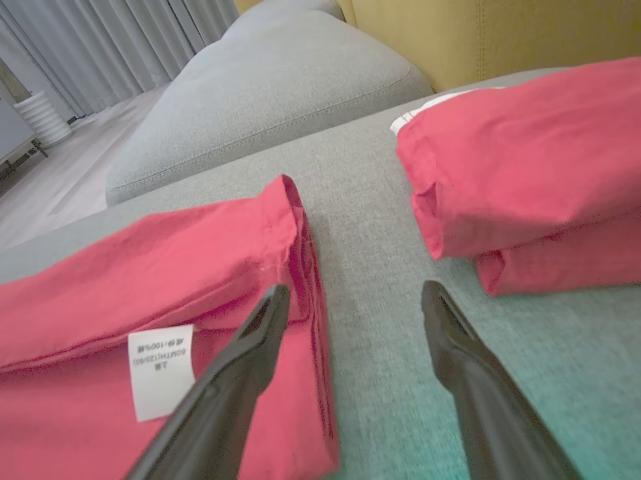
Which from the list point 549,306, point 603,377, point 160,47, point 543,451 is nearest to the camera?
point 543,451

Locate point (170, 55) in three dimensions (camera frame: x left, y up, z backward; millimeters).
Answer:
(1370, 1695, -3259)

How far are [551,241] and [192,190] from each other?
27.0 cm

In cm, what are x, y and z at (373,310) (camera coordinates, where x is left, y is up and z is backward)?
(-2.3, -3.0, -13.7)

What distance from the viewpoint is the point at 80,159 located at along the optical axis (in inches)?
87.07

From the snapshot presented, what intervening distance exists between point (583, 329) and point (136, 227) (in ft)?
0.719

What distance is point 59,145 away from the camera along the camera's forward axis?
280.4 cm

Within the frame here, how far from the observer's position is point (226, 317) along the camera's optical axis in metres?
0.142

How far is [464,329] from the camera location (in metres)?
0.081

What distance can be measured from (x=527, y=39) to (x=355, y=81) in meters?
0.227

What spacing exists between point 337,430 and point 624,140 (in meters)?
0.138

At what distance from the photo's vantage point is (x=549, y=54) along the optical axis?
389 mm

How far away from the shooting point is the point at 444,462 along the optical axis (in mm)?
91

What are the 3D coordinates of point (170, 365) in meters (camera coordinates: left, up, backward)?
(0.057, -0.048, -0.127)

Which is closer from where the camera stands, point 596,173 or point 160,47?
point 596,173

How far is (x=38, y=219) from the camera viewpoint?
5.312 feet

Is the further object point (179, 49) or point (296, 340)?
point (179, 49)

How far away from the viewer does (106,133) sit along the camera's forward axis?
2.540 metres

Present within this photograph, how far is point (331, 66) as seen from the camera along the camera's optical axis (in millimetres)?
547

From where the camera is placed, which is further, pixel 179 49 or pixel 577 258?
pixel 179 49

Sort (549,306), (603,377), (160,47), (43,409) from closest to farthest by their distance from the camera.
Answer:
(603,377), (549,306), (43,409), (160,47)

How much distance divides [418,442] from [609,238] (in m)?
0.098

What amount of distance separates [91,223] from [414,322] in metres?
0.315
